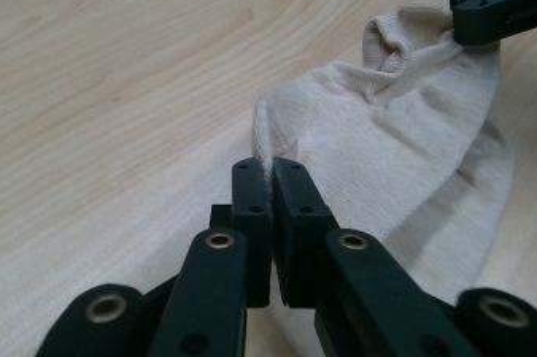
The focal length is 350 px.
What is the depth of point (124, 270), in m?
0.154
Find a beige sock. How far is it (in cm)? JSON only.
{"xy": [378, 122], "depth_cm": 16.6}
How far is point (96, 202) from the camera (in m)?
0.173
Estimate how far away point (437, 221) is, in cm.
16.7
